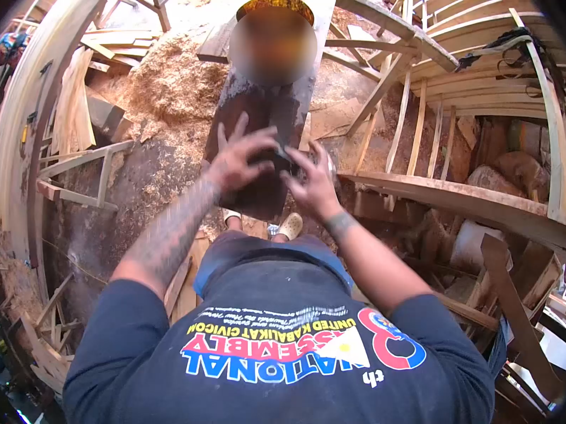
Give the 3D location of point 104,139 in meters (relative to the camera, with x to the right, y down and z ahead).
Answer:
(-1.293, -0.549, 1.130)

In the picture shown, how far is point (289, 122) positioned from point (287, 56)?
0.667 ft

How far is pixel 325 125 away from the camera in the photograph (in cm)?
145.1

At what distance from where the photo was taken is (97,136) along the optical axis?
104.6cm

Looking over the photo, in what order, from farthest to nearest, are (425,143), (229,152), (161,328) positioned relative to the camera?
(425,143) → (229,152) → (161,328)

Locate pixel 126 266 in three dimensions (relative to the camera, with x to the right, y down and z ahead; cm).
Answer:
(-25.2, 8.6, 27.8)

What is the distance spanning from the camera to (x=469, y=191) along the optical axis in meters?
0.558

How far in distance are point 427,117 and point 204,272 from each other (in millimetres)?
2408

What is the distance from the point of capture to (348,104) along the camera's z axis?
1.461m

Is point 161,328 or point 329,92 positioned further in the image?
point 329,92

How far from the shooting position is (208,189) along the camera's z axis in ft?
1.384

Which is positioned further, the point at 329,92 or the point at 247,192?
the point at 329,92

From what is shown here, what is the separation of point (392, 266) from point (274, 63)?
1.816 ft

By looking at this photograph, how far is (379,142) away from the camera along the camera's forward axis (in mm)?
1570

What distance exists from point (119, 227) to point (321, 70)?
6.802 feet

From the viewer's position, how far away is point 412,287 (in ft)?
1.140

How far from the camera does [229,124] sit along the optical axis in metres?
0.495

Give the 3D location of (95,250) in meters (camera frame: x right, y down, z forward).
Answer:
(-1.746, 0.343, 1.450)

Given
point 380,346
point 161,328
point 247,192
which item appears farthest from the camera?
point 247,192

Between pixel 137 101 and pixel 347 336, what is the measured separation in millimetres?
1964

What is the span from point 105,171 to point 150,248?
1303mm

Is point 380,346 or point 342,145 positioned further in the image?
point 342,145

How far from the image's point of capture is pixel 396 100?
1.577 meters
